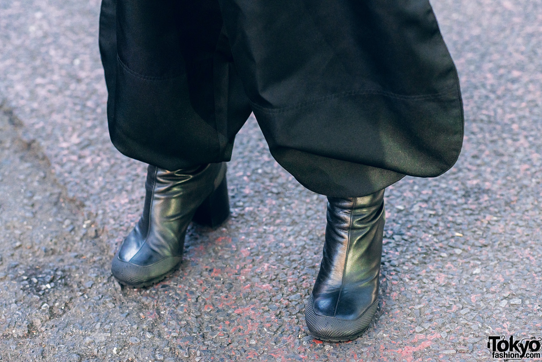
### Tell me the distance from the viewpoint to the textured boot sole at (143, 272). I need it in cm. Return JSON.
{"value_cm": 119.2}

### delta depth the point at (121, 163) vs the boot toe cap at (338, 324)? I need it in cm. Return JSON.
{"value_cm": 40.1}

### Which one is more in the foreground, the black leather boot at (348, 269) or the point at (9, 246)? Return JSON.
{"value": "black leather boot at (348, 269)"}

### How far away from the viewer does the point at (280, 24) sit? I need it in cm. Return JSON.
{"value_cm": 92.2}

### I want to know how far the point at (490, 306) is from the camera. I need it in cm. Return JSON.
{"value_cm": 114.4}

